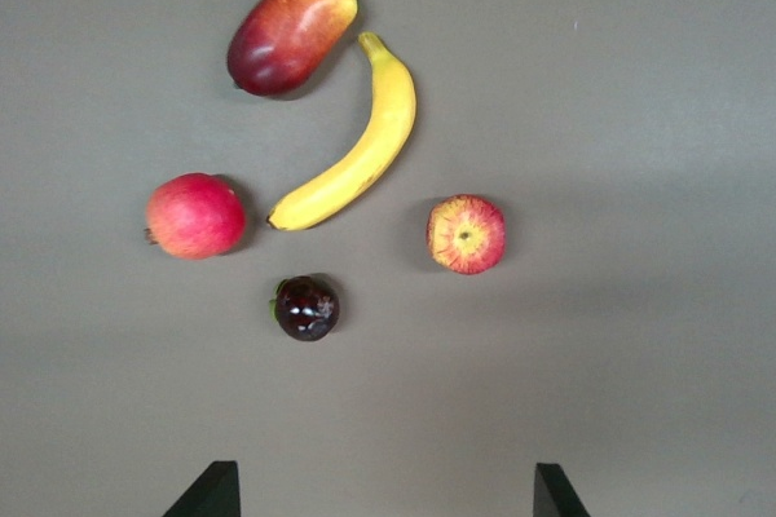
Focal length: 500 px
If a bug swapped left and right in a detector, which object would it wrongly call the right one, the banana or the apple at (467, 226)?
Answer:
the banana
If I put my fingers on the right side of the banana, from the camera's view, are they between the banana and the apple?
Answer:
yes
